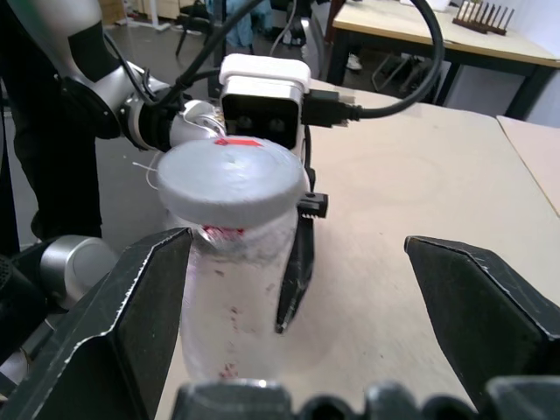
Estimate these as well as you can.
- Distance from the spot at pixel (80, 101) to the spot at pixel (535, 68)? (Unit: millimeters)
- Best guess: 1313 mm.
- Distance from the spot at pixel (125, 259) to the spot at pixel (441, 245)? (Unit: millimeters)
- Best guess: 74 mm.
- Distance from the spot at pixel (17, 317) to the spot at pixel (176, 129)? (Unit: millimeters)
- Best guess: 239 mm.
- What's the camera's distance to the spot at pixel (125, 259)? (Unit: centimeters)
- Around 7.2 cm.
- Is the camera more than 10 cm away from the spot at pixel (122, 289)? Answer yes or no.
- no
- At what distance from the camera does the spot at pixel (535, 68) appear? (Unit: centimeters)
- Roughly 109.0 cm.
